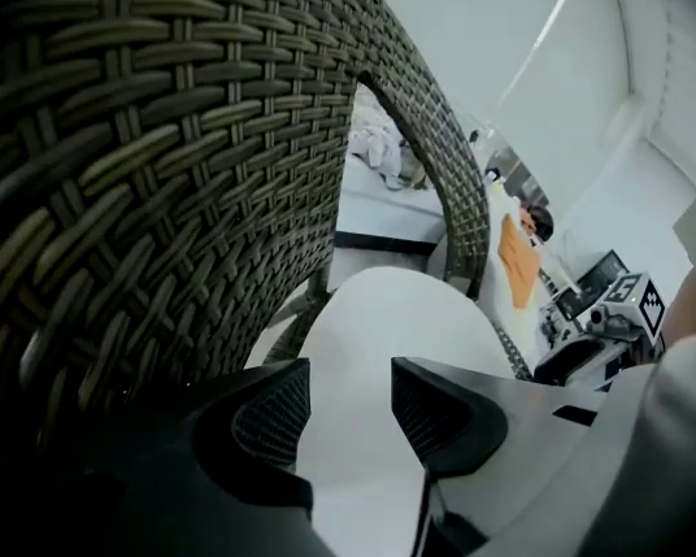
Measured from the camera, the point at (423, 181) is 0.60 m away.
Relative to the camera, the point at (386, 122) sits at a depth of 0.60 m.
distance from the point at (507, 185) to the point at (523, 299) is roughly 0.84 m
